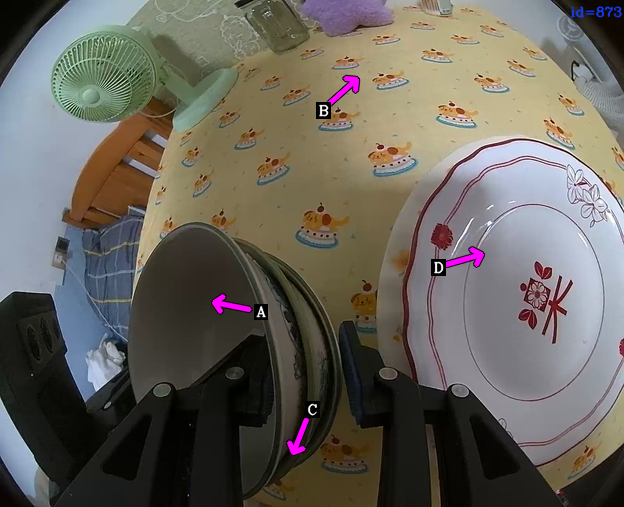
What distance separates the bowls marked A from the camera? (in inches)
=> 5.3
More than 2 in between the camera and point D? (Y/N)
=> Y
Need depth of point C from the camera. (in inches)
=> 2.7
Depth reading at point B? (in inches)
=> 8.2
